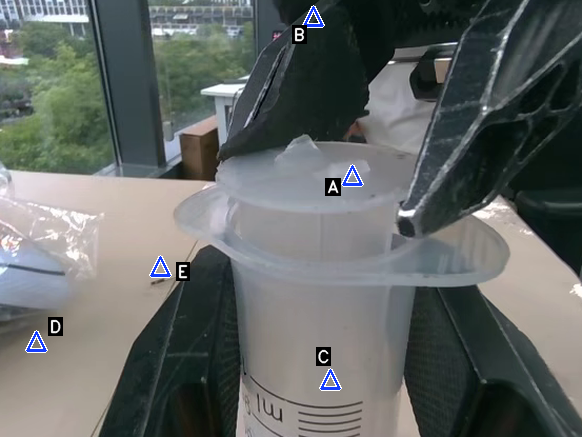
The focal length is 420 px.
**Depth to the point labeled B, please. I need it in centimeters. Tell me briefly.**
Around 10.0 cm.

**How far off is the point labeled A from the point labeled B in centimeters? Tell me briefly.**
~4.8 cm

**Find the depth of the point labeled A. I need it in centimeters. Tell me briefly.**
Maybe 7.4 cm.

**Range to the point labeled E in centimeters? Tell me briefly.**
Estimated at 40.4 cm.

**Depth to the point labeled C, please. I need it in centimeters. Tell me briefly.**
Looks like 7.8 cm.

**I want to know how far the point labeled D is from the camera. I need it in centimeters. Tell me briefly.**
About 30.6 cm.

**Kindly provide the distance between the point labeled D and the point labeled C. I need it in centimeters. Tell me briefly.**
It comes to 30.8 cm.

